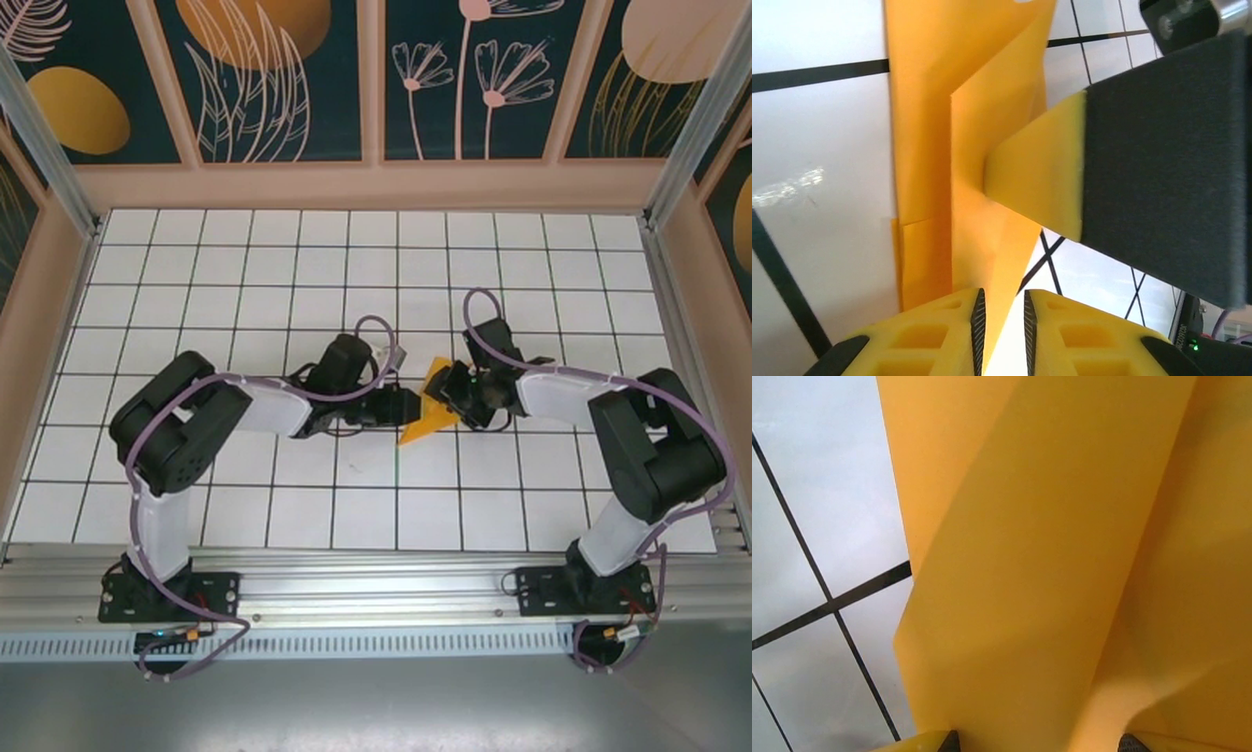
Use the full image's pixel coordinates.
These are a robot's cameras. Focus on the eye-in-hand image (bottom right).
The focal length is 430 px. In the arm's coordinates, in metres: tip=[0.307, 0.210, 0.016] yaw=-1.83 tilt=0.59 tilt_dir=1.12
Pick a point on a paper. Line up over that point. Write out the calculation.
Paper: at (1048, 545)
Going straight down, the gripper lands at: (1046, 749)
Gap right in the picture ~ 0.001 m
Gap up in the picture ~ 0.045 m
Picture right, in the arm's axes = (cos(yaw), sin(yaw)) = (cos(-1.83), sin(-1.83)) = (-0.256, -0.967)
Picture up, in the arm's axes = (-sin(yaw), cos(yaw)) = (0.967, -0.256)
Move = gap right * picture right + gap up * picture up = 0.001 * (-0.256, -0.967) + 0.045 * (0.967, -0.256) = (0.043, -0.012) m
Goal = tip + move = (0.307, 0.210) + (0.043, -0.012) = (0.350, 0.198) m
Length of the move = sqrt(0.043**2 + (-0.012)**2) = 0.045 m
Lined up before moving (within 0.02 m)? 0.045 >= 0.02, so no
